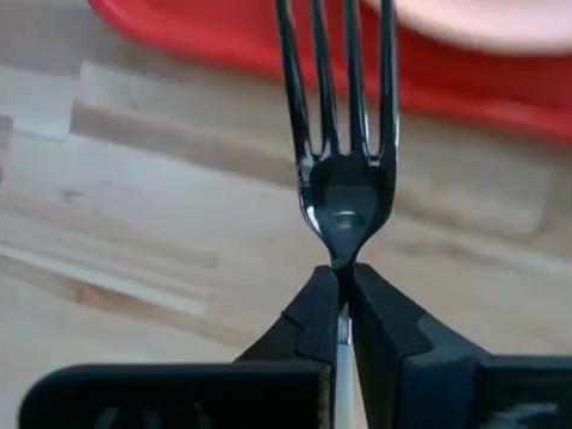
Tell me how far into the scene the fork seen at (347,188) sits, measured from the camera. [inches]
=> It's about 4.0 in away.
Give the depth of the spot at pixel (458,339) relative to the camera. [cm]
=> Around 6.5 cm.
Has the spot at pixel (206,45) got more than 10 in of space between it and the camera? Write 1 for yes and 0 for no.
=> 0
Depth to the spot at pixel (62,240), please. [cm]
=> Looks like 25.5 cm.
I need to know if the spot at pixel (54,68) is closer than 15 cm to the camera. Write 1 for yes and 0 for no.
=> 0
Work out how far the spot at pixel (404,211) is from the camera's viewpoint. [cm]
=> The spot at pixel (404,211) sits about 21.2 cm away.
